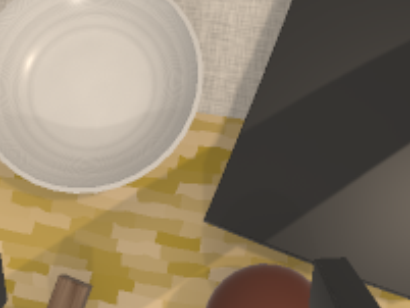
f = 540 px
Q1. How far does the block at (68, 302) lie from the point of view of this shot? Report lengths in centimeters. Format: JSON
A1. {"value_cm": 29.8}

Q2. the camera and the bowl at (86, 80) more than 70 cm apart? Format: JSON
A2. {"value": false}

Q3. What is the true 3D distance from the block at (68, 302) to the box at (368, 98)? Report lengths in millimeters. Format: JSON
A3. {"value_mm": 215}

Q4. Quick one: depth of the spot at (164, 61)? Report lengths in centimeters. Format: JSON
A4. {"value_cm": 33.3}

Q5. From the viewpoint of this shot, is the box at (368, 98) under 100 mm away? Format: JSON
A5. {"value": false}

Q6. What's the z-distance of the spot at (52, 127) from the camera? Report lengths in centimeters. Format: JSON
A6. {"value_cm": 32.9}

